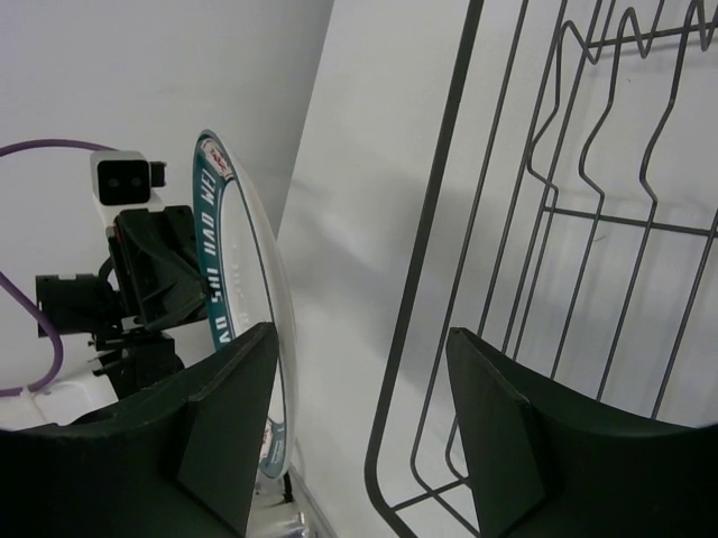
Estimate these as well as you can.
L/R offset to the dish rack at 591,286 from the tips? Right: 15.4cm.
